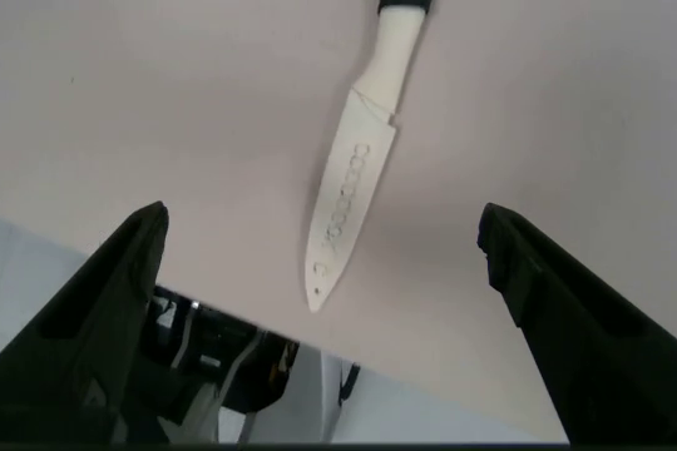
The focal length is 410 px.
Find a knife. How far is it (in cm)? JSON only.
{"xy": [365, 135], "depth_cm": 18.7}
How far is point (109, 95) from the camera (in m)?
0.20
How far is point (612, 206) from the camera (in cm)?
18.1
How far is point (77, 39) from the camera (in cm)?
19.8
